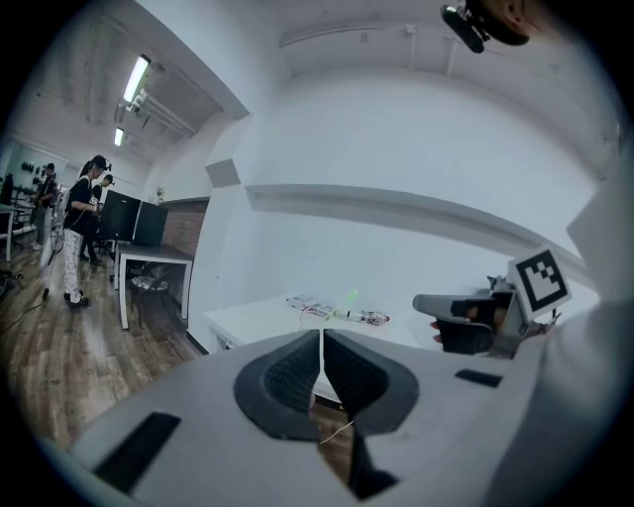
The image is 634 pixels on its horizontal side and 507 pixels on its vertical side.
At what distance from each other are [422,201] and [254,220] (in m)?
1.205

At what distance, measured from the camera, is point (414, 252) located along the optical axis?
78.2 centimetres

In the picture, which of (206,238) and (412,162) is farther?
(206,238)

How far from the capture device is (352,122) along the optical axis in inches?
32.80

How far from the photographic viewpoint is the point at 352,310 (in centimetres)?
79.8

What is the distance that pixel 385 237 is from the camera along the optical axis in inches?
33.20

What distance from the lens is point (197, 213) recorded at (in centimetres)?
155.1

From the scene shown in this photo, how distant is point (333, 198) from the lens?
3.180 feet

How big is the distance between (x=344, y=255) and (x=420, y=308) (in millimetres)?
739

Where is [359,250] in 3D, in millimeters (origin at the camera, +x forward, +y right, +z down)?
(885, 249, -18)

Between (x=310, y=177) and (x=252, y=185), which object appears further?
(x=252, y=185)

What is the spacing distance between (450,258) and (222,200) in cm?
168.3

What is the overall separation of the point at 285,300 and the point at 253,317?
1.051 ft

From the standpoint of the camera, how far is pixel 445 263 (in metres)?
0.716

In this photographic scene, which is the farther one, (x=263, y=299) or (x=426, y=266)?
(x=263, y=299)

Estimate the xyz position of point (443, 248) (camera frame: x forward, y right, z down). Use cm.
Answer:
(72.8, 73.6, -2.9)

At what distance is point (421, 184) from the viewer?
660 millimetres

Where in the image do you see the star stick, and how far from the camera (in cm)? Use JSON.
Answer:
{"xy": [354, 296], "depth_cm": 86.6}
